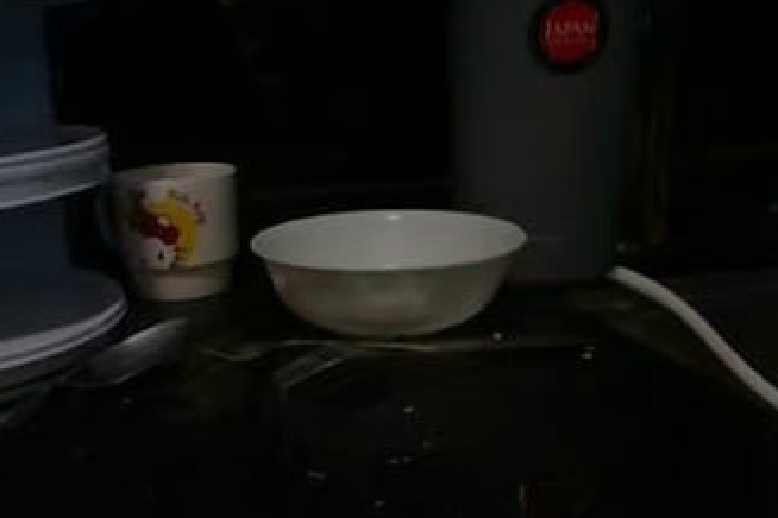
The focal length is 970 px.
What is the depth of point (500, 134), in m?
0.612
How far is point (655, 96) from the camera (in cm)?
67.1
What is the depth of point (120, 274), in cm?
66.3
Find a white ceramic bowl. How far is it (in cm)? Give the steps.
Position in the image: (408, 286)
Opposite edges: (270, 274), (505, 274)
Size in the image = 505 - 270 = 235 px
Real size: about 13.1 cm
Distance from the camera = focal length * real size / size in the image = 970 * 13.1 / 235 = 54.1 cm
